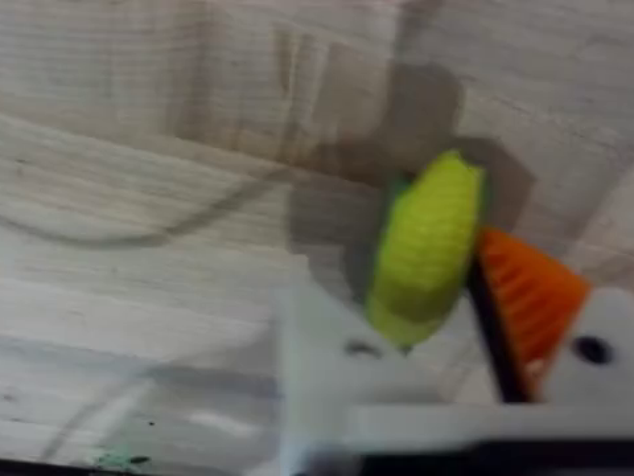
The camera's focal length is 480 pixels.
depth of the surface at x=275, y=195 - 0.18 m.
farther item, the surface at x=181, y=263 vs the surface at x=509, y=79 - The surface at x=181, y=263.
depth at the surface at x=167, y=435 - 0.27 m.
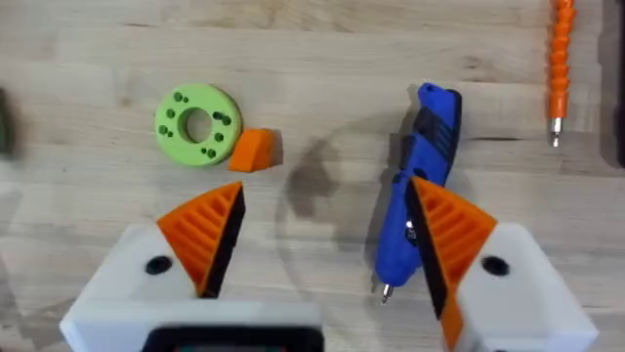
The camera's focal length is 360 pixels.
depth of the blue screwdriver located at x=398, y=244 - 0.34 m.
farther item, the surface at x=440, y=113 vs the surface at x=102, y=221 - The surface at x=102, y=221.
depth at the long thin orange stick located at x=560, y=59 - 0.36 m.
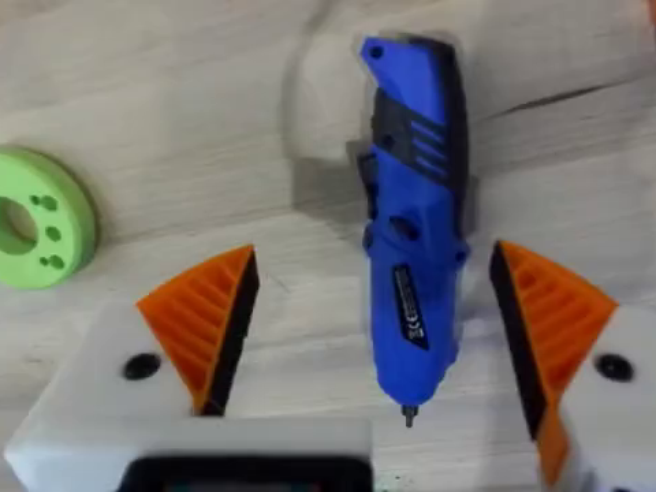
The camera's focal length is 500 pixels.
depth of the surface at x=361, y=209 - 0.29 m.
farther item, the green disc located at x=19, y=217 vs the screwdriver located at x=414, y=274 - The green disc.
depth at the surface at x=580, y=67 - 0.24 m.
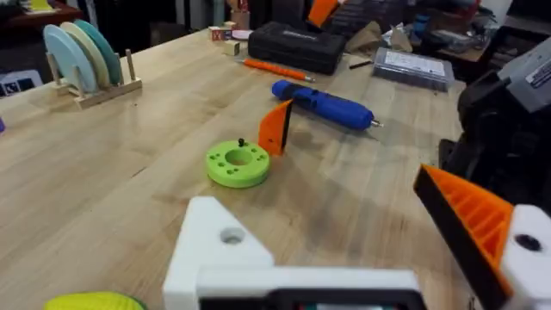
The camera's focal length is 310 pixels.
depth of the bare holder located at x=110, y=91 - 0.56 m.
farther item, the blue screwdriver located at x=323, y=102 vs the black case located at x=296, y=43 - The black case.
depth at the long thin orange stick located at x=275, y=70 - 0.74 m.
